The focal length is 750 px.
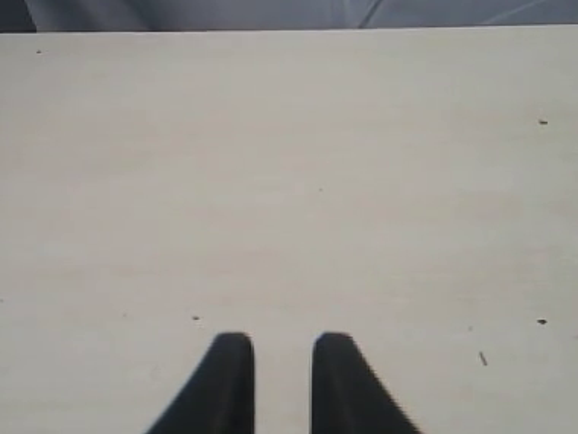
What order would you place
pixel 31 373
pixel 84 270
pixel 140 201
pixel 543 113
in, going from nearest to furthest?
pixel 31 373 < pixel 84 270 < pixel 140 201 < pixel 543 113

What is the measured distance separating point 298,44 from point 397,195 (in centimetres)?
24.0

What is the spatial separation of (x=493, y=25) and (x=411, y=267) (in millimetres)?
507

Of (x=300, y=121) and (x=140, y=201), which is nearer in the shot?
(x=140, y=201)

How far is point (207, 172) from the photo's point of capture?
1.582ft

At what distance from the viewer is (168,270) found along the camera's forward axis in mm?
403

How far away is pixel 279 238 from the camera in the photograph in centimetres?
42.7

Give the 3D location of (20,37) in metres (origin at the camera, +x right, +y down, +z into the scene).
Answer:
(-0.238, -0.159, 0.658)

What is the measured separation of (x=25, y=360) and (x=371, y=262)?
0.600 ft

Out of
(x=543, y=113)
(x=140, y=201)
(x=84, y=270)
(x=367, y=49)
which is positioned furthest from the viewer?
(x=367, y=49)

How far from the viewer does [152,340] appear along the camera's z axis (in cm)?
36.2

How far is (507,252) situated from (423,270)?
51 millimetres

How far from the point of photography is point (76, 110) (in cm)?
54.9

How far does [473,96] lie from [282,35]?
7.40 inches

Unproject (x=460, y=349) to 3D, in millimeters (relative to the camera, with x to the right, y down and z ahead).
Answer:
(81, 62, 360)

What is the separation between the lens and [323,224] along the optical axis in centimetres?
43.8

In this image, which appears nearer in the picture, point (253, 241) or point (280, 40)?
point (253, 241)

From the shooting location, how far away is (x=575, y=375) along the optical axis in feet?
1.140

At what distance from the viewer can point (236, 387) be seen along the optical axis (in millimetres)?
97

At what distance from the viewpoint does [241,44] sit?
2.129 ft

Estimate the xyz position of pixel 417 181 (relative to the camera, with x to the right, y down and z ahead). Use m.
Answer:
(0.081, -0.022, 0.475)

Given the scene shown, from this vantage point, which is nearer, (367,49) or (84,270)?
(84,270)

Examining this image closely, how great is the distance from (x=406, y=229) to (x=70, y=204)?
20.1 centimetres
